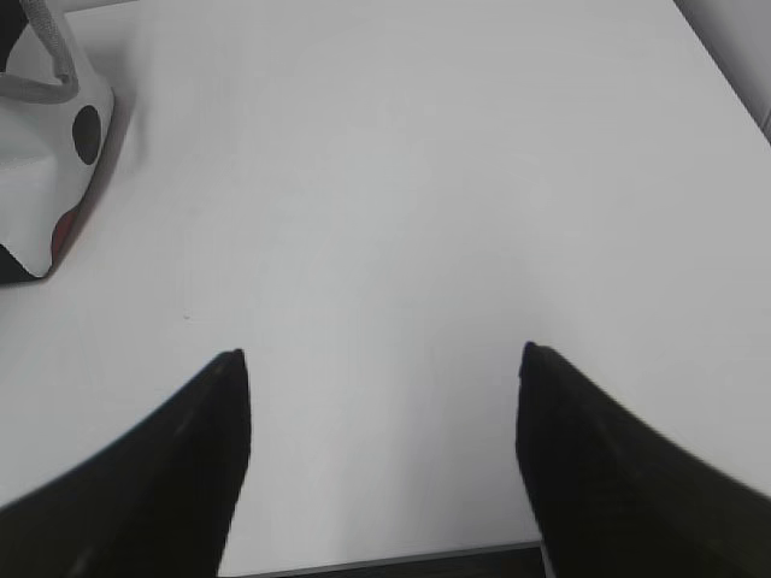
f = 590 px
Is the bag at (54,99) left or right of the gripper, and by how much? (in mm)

It comes to 218 mm to the left.

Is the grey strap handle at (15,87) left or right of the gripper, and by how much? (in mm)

It comes to 230 mm to the left.

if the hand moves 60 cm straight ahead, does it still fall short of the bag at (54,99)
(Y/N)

N

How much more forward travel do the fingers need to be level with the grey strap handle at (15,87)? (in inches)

Looks like 12 in.

